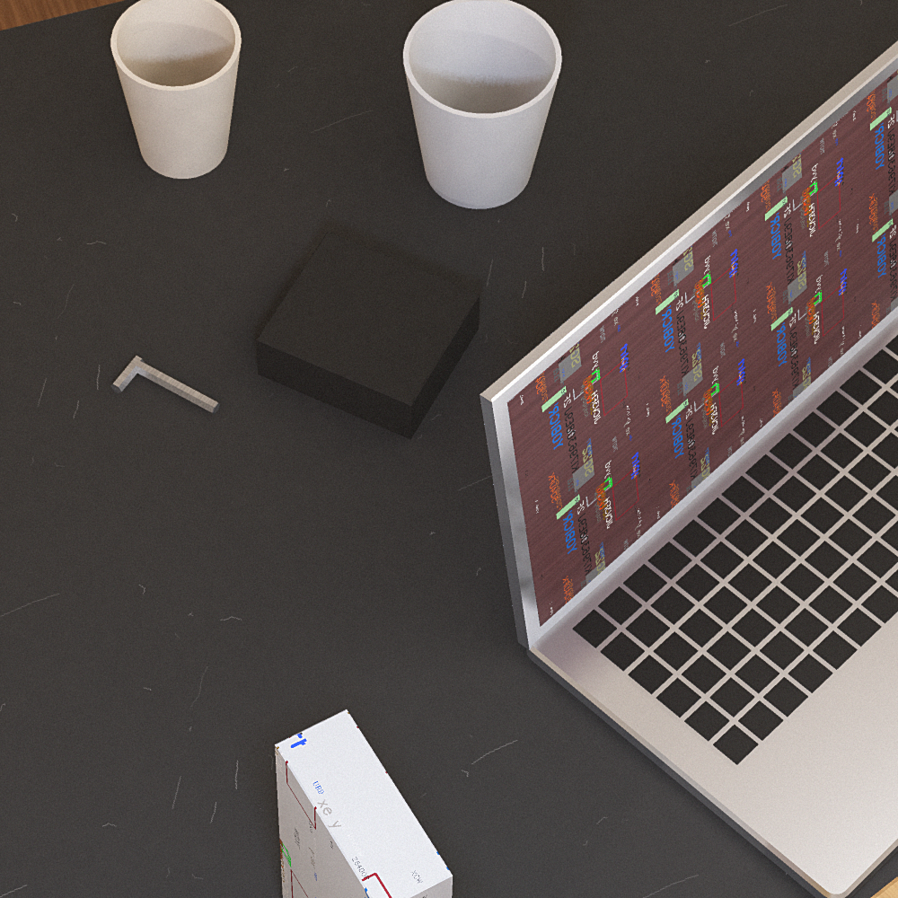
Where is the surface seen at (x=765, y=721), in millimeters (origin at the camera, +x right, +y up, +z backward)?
(158, -136, -1684)

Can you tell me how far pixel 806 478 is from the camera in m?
1.765

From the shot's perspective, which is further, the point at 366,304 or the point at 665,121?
the point at 665,121

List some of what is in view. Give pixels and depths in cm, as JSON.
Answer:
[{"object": "cup", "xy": [480, 79], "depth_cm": 187.8}]

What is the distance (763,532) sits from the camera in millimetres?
1747

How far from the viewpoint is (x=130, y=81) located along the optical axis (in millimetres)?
1812

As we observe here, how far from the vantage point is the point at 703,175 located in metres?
1.891

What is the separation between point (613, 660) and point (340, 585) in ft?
0.485

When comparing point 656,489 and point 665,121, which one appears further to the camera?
point 665,121

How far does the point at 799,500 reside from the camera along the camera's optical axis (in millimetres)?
1757

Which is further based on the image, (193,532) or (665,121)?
(665,121)

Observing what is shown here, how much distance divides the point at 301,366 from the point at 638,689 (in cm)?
25.4

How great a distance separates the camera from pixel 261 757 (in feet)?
5.519

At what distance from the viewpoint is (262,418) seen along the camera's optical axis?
70.68 inches

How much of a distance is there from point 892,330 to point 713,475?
141 millimetres

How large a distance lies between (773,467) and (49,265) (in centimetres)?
41.1

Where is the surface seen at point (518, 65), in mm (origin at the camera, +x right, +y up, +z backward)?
(38, 211, -1860)

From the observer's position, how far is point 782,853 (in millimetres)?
1644
